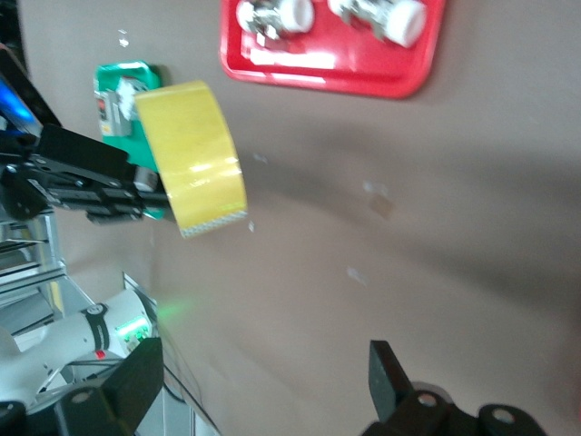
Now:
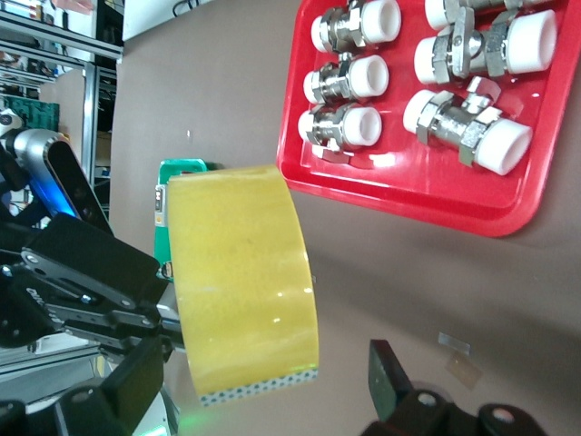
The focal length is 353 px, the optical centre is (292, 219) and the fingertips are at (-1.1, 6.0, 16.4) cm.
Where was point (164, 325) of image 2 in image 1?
[141, 195]
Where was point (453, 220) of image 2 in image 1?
[370, 89]
